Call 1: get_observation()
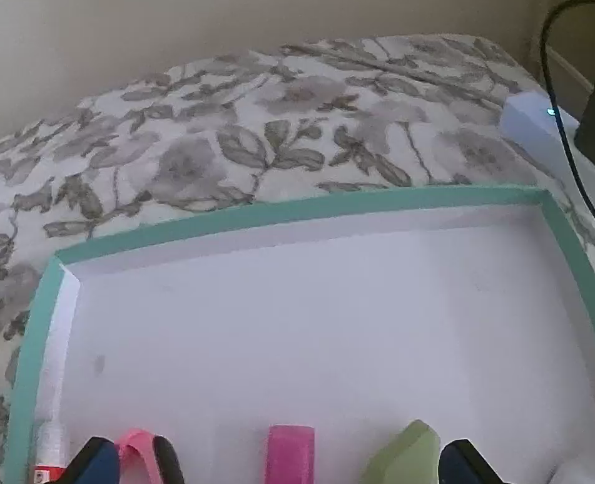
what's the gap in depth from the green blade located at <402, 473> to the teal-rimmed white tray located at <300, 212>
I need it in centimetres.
approximately 7.9 cm
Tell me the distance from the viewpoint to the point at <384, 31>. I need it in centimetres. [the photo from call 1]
approximately 42.6 cm
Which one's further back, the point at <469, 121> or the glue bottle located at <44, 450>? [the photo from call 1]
the point at <469, 121>
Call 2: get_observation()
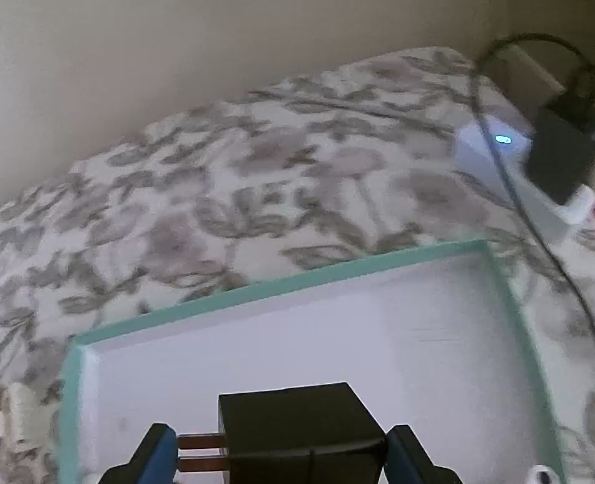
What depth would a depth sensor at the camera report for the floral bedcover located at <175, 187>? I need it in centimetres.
approximately 34.8 cm
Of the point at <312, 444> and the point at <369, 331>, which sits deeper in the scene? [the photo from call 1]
the point at <369, 331>
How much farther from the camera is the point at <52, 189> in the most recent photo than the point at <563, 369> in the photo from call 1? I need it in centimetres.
27.5 cm
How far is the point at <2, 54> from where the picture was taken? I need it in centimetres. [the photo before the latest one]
approximately 35.6 cm
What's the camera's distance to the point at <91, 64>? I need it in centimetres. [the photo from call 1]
approximately 40.6 cm
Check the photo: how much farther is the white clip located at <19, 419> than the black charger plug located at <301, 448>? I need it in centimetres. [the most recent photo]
approximately 12.3 cm
